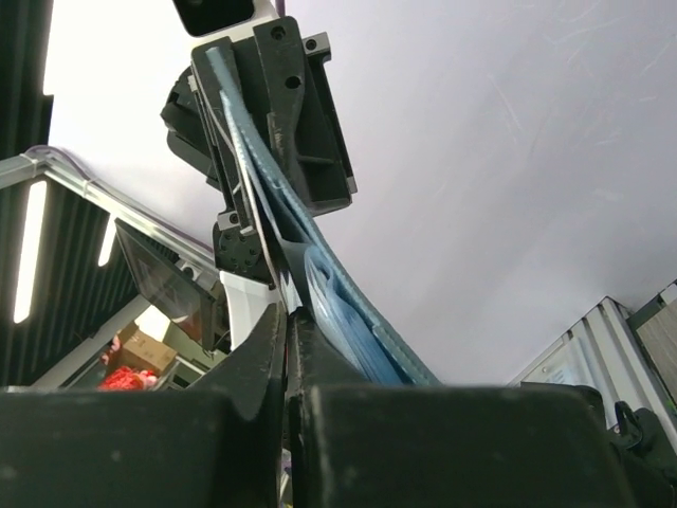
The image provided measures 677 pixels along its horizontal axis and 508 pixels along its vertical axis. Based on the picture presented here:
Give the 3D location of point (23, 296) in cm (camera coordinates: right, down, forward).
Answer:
(-224.8, 30.5, 305.0)

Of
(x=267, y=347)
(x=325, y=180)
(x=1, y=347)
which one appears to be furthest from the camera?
(x=1, y=347)

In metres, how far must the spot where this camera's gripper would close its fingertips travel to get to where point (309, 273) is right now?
0.017

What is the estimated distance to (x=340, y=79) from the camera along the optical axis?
631 millimetres

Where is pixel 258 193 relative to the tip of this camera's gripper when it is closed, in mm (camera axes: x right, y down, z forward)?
(-11, -42, 14)

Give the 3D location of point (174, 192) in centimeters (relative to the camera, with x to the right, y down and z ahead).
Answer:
(-28.1, -10.6, 76.0)

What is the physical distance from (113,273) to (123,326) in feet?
2.016

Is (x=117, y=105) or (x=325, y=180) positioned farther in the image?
(x=117, y=105)

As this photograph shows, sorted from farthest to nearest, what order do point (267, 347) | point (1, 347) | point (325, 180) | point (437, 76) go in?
point (1, 347), point (437, 76), point (325, 180), point (267, 347)

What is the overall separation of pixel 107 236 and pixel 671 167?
406.9cm

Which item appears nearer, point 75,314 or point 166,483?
point 166,483

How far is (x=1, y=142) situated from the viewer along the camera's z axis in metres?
2.261

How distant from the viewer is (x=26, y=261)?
2.851 metres

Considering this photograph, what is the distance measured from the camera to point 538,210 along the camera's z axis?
651 millimetres

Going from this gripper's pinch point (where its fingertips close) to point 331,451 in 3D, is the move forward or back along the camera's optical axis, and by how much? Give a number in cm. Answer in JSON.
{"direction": "back", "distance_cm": 11.4}

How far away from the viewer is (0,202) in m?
2.555

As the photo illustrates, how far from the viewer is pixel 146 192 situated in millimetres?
774

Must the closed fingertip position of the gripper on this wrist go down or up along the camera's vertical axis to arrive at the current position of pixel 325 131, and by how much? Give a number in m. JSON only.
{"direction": "up", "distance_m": 0.082}

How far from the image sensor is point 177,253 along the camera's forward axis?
80.1cm

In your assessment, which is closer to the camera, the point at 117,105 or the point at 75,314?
the point at 117,105

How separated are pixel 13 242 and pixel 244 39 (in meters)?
3.336

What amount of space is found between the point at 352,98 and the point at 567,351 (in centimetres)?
47.7

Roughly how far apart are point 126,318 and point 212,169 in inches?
187.57

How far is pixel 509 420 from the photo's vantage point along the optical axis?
3.4cm

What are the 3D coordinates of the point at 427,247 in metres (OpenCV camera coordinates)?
(0.134, -0.010, 0.715)

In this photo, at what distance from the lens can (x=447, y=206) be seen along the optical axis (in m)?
0.678

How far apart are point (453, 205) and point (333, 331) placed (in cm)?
57.8
